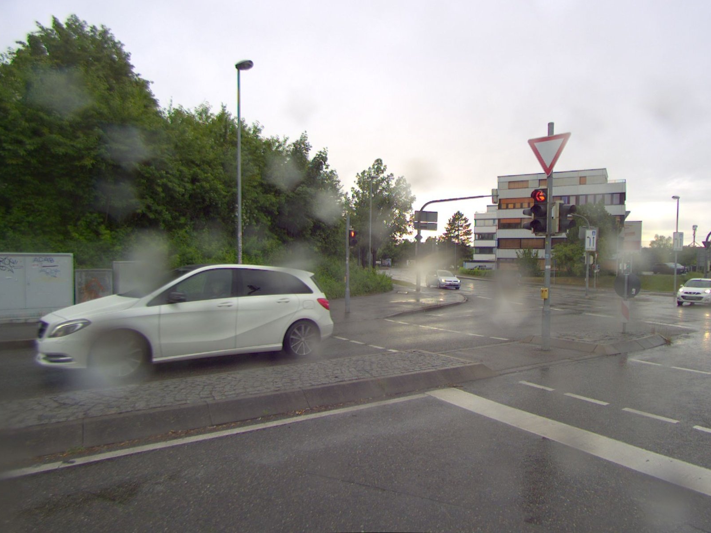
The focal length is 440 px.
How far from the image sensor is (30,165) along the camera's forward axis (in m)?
13.5

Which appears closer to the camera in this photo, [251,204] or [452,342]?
[452,342]

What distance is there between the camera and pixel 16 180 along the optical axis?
13168 millimetres

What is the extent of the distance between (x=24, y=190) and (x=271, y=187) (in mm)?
10450

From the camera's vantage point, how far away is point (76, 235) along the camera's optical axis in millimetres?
13396

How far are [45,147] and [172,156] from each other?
4143mm

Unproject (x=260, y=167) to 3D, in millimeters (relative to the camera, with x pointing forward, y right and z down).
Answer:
(21883, -4636, -4658)

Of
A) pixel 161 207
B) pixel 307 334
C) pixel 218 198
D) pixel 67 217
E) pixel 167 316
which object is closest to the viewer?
pixel 167 316

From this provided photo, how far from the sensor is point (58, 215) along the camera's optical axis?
47.1ft

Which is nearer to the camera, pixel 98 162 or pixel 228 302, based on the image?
pixel 228 302

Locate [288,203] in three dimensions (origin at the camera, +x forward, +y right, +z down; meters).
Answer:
(22.59, -3.37, -3.09)

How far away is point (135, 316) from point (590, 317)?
9562mm

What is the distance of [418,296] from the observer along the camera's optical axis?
662 inches

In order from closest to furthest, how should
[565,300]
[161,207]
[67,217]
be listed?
[565,300] → [67,217] → [161,207]

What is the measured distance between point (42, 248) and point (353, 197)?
49527 millimetres

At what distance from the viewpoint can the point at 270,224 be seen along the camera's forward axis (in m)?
22.8

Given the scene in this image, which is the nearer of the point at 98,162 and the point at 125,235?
the point at 98,162

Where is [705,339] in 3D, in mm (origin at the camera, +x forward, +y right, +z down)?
(9133, 7683, 1532)

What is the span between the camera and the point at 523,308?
17.0m

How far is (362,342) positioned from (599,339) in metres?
4.70

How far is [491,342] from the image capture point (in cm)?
868

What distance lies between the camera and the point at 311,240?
25227mm

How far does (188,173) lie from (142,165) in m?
2.65
